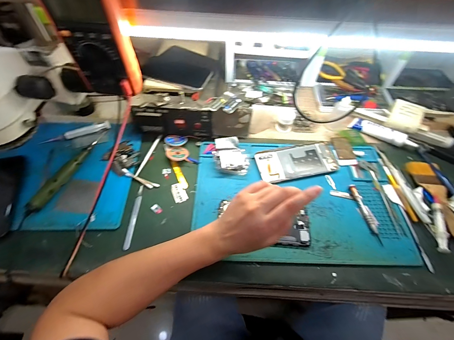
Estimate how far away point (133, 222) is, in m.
0.413
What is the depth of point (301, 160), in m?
0.480
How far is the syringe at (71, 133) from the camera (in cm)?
50.2
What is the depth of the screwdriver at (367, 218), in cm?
42.3
